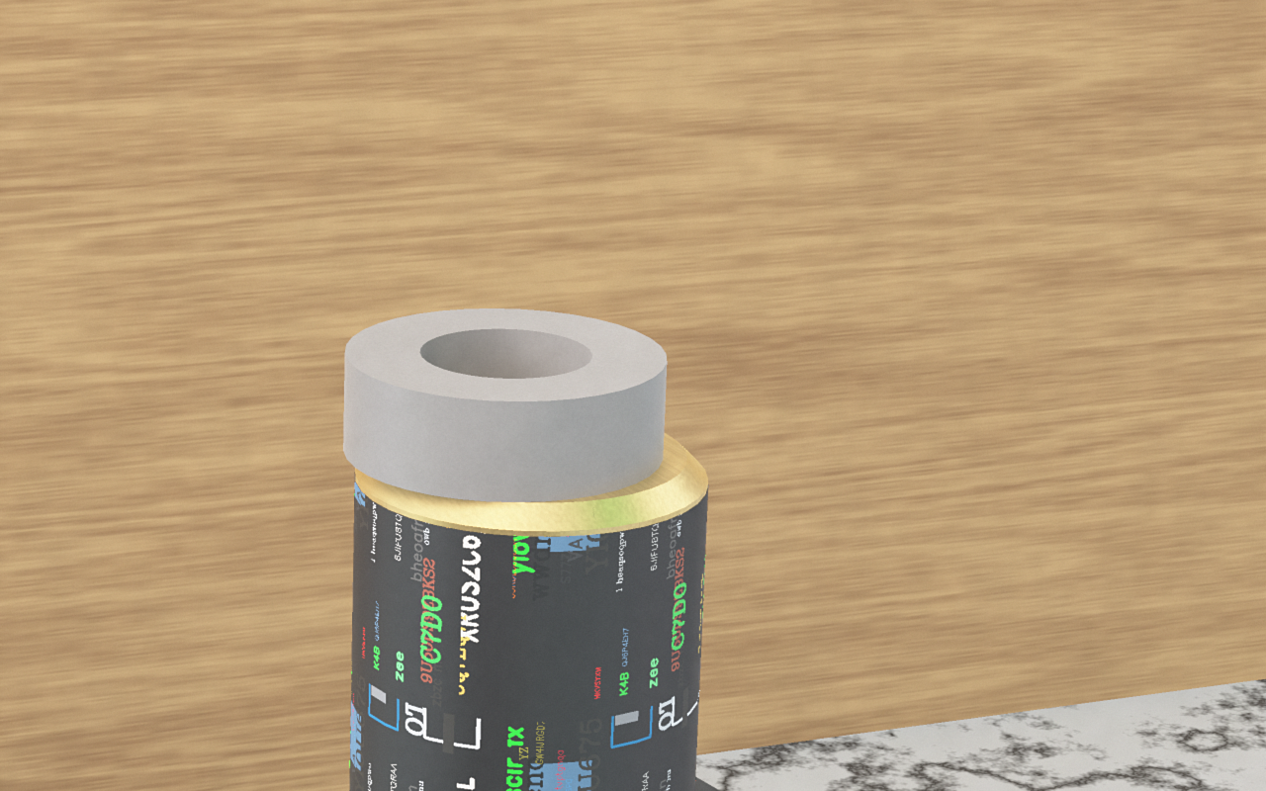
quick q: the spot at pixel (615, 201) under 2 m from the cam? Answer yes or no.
no
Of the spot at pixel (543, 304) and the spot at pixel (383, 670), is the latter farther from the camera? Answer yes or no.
no
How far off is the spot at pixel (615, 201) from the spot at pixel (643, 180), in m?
The distance is about 0.03 m.
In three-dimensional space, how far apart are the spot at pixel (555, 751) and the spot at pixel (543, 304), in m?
I'd say 2.84 m.
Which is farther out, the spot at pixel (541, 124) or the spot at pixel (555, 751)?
The spot at pixel (541, 124) is deeper.
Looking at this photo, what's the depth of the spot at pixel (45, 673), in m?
Depth: 3.49 m.
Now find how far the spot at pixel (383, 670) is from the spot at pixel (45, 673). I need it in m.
Close to 2.78 m.
